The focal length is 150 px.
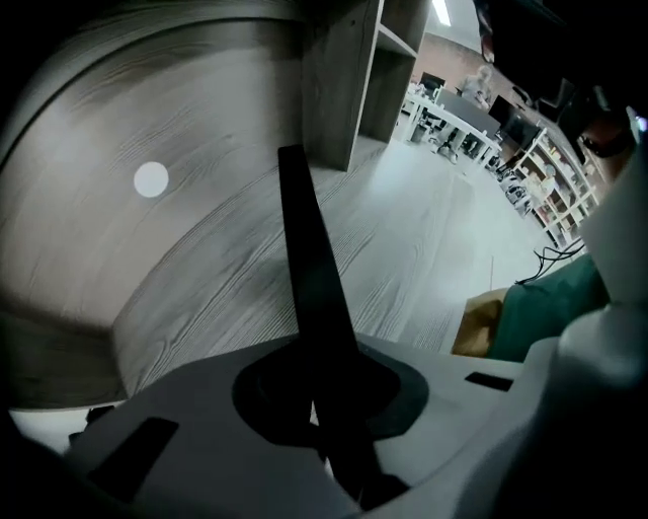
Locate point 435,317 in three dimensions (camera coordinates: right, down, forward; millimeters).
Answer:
(148, 79, 169)

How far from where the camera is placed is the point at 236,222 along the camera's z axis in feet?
0.71

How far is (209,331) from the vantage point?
0.15 metres

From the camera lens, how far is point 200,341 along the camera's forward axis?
142 millimetres

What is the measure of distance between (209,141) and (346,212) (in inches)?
9.57

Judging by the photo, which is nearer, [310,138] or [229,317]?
[229,317]

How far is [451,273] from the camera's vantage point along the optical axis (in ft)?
0.65

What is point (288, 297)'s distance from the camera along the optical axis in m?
0.17

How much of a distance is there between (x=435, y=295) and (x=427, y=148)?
332.6cm

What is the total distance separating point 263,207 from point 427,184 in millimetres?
350

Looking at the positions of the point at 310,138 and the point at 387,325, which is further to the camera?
the point at 310,138

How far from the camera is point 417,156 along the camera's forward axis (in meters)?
0.35

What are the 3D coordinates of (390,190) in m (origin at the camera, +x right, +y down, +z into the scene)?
(0.127, -0.131, 0.267)

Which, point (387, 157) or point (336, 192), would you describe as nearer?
point (336, 192)

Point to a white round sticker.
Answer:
(152, 180)

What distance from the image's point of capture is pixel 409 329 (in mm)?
162

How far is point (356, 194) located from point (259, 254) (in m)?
0.19

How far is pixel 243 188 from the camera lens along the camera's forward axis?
25.1cm
